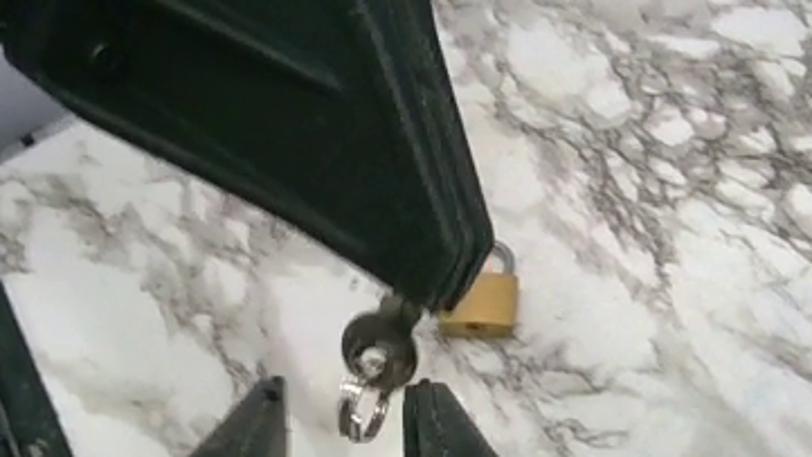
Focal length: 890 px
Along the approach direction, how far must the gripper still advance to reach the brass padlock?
181 mm.
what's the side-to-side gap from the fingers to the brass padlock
Right by 52 mm.
